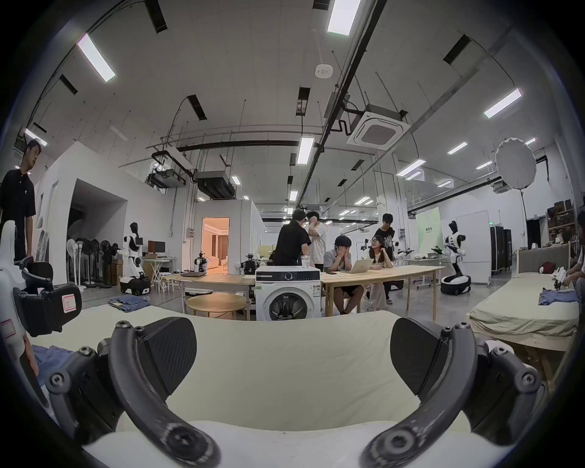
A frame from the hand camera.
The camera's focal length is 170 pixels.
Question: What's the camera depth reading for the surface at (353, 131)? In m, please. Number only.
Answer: 2.90

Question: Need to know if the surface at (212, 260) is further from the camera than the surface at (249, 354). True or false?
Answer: True.

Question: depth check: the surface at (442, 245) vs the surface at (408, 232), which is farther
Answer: surface at (408, 232)

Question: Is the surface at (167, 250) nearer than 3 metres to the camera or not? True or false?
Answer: False.

